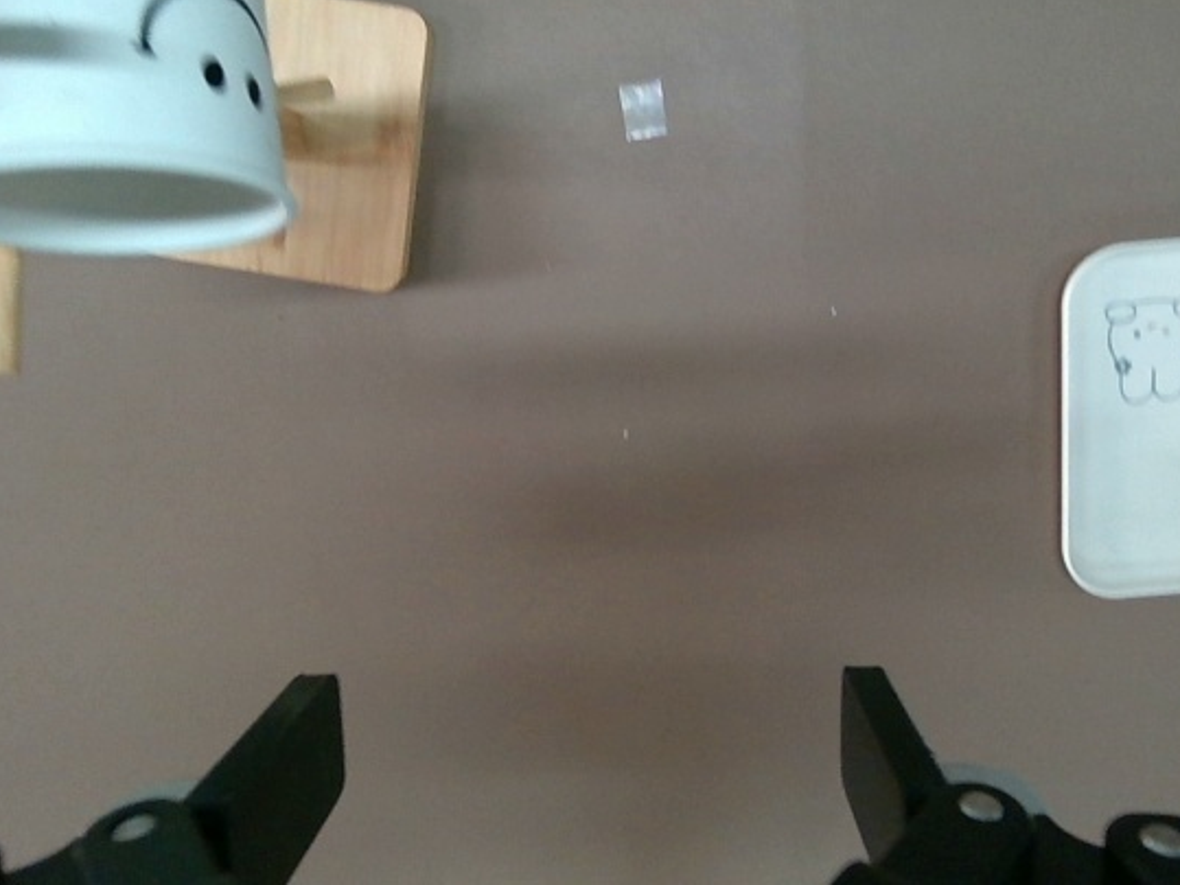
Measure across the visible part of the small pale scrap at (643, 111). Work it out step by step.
Actual size ≈ 3.1 cm
Endpoints: (640, 83), (646, 138)
Apparent size = √((646 - 640)² + (138 - 83)²) = 55 px
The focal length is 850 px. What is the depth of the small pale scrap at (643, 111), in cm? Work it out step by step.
Depth = focal length × actual size / apparent size = 850 × 3.1 / 55 = 47.9 cm
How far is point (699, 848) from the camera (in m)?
0.578
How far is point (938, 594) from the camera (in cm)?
54.0
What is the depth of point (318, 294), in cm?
51.3
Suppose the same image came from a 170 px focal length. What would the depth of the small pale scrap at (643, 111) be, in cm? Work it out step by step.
Depth = focal length × actual size / apparent size = 170 × 3.1 / 55 = 9.6 cm
